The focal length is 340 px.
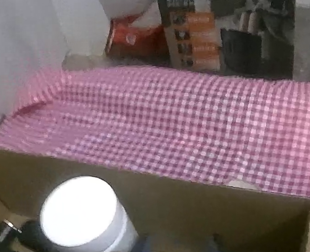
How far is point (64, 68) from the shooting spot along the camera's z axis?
1456 mm

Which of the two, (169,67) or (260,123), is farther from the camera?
(169,67)

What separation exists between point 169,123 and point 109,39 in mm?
1075

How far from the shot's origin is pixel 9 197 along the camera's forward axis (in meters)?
0.31

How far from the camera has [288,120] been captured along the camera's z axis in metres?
0.33

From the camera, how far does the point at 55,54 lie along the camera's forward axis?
1414 millimetres

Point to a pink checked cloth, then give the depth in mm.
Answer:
(229, 132), 348 mm

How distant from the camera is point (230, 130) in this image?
0.35m

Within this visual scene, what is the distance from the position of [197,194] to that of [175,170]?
143mm

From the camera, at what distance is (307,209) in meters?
0.17

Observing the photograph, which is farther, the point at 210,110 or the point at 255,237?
the point at 210,110

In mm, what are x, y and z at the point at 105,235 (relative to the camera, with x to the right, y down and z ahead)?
(-28, 62, 186)

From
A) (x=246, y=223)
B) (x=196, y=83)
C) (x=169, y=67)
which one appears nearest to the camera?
(x=246, y=223)

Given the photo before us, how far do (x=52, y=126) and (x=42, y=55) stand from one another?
0.99 meters

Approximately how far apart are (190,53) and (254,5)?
0.29m

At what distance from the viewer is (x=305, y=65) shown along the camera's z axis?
1.15 meters

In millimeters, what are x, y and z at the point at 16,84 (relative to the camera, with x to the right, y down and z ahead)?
(-558, -174, 1294)

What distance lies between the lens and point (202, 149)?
0.35 meters
